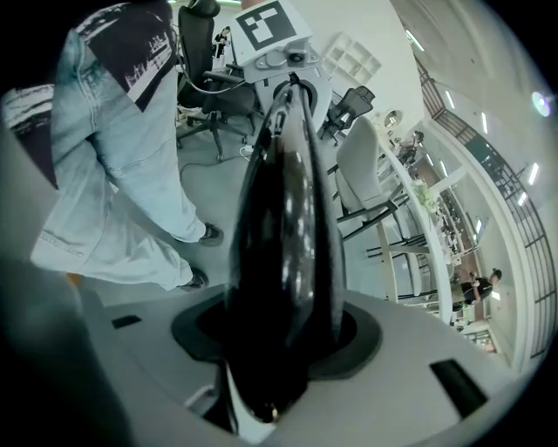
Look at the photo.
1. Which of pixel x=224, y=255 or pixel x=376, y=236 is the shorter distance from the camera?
pixel x=224, y=255
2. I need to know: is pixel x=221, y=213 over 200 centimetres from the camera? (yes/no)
No
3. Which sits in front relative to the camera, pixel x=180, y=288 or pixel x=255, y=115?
pixel x=180, y=288
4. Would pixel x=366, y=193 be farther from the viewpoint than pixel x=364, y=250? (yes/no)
No
